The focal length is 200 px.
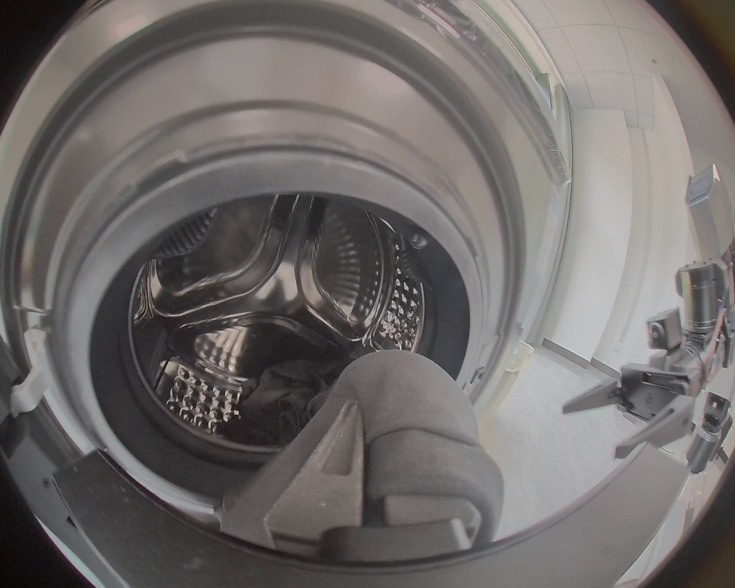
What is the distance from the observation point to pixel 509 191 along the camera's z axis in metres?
0.120

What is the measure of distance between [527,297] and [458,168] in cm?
19.0

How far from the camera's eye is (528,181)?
0.127 metres

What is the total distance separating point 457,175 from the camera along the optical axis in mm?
99

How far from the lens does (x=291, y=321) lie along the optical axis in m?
0.355

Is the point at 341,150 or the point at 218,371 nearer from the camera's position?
the point at 341,150

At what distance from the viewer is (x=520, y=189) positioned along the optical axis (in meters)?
0.124

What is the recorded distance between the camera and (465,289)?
133 millimetres

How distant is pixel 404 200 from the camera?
86 mm

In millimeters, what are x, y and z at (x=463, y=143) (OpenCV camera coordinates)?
(56, -88, 92)

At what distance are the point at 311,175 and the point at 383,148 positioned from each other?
35 mm

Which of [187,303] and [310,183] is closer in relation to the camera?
[310,183]

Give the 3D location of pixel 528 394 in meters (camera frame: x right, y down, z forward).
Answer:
(0.928, 0.577, 0.872)

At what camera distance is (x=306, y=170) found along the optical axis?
0.062 metres

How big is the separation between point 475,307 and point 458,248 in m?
0.059

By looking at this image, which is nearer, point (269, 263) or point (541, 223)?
point (541, 223)

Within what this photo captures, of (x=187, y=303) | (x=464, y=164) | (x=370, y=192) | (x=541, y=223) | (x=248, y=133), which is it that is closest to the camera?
(x=248, y=133)

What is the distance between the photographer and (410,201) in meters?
0.087

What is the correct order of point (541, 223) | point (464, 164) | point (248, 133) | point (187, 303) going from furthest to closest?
point (187, 303) → point (541, 223) → point (464, 164) → point (248, 133)

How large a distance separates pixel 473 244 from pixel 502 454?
83.5 cm

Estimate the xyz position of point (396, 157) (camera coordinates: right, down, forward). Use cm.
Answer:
(1.3, -6.1, 7.8)

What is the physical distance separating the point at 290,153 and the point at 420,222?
6.6cm

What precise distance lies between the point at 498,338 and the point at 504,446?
72.9cm
